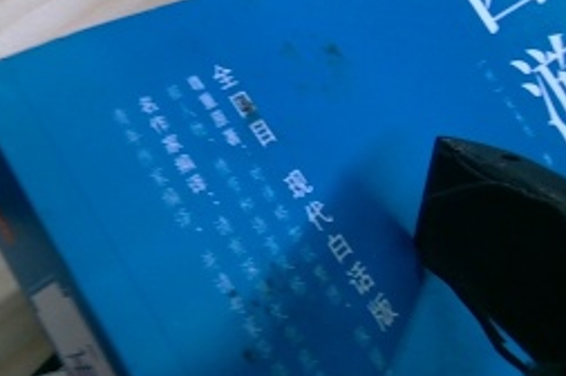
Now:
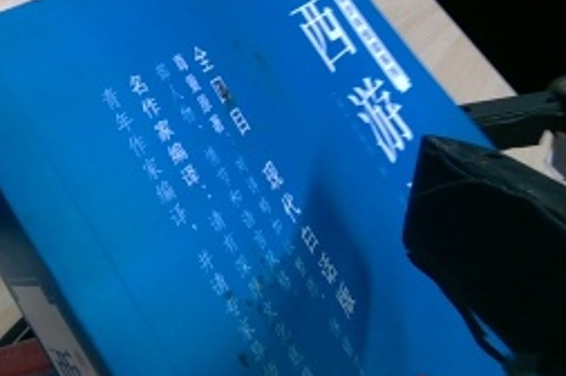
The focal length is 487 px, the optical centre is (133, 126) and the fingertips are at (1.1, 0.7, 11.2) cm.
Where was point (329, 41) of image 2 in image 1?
out of view
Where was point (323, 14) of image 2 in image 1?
out of view
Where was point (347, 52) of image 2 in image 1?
[531, 2]
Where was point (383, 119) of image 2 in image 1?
out of view
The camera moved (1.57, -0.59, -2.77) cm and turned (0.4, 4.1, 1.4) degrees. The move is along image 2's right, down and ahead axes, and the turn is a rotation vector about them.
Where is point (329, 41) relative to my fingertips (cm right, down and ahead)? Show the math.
Match in image 1: out of view, so can't triangulate
Depth ≈ 14.8 cm
Right of the camera = (x − centre x) × depth / focal length = (329 − 133) × 14.8 / 487 = 6.0 cm
Down from the camera = (y − centre y) × depth / focal length = (41 − 126) × 14.8 / 487 = -2.6 cm
From the fingertips = (right, down, depth) − fingertips = (6.0, -2.6, 14.8) − (1.1, 0.7, 11.2) = (4.9, -3.3, 3.6) cm
If I closed now, would that point be between the fingertips? no
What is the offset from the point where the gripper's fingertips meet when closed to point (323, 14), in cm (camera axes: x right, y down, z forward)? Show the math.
Match in image 1: out of view, so can't triangulate
Depth ≈ 15.1 cm
Right of the camera = (x − centre x) × depth / focal length = (323 − 133) × 15.1 / 487 = 5.9 cm
Down from the camera = (y − centre y) × depth / focal length = (14 − 126) × 15.1 / 487 = -3.5 cm
From the fingertips = (right, down, depth) − fingertips = (5.9, -3.5, 15.1) − (1.1, 0.7, 11.2) = (4.8, -4.2, 3.9) cm
If I closed now, would that point be between the fingertips? no
